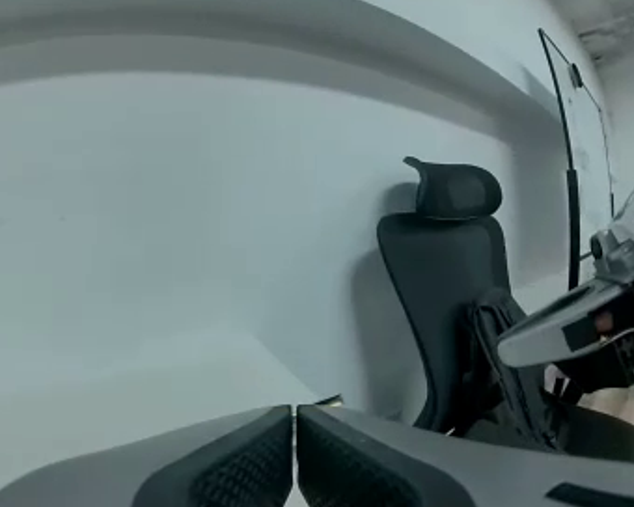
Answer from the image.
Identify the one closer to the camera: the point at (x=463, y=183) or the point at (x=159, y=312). the point at (x=159, y=312)
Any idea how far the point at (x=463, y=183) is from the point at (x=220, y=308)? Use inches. 29.5 inches
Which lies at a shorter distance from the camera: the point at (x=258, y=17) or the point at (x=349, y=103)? the point at (x=258, y=17)
